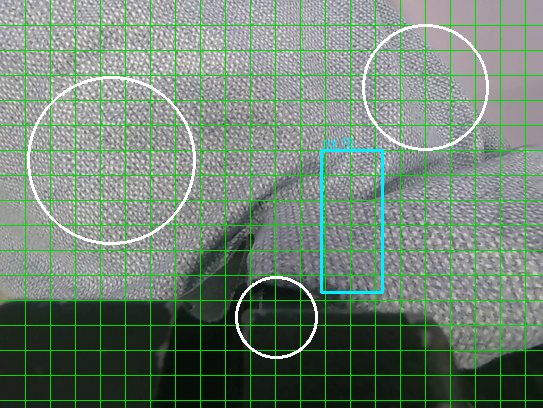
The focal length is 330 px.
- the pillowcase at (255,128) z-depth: 14.5 cm.
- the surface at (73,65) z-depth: 13.8 cm.
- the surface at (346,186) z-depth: 15.2 cm.
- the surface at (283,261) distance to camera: 10.0 cm.
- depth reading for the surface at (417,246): 11.5 cm.
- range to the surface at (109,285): 14.8 cm.
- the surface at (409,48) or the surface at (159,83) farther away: The surface at (409,48).
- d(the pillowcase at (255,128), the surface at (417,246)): 8.1 cm.
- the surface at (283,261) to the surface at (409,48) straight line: 16.5 cm.
